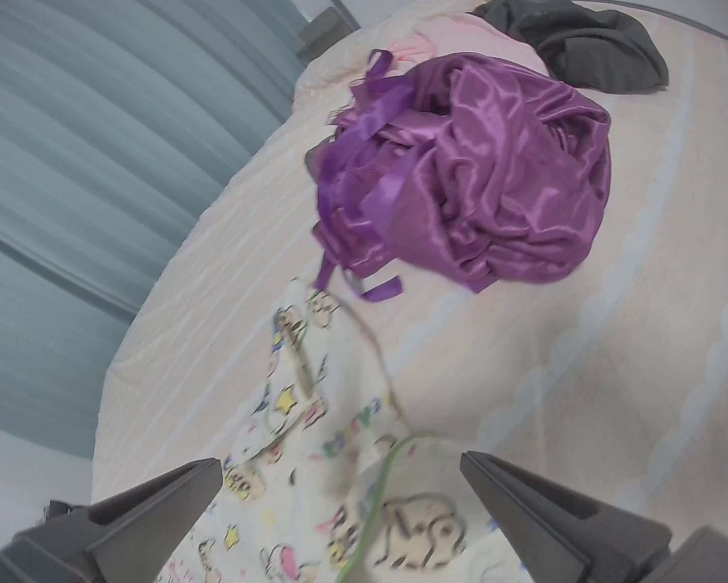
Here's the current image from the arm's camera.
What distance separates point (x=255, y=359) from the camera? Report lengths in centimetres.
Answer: 25.7
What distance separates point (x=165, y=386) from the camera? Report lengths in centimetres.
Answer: 36.4
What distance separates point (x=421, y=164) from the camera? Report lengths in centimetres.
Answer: 15.8
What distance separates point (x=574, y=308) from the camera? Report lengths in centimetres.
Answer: 13.1
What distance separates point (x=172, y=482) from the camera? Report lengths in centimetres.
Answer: 5.1
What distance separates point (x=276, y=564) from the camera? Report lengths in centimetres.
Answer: 12.1
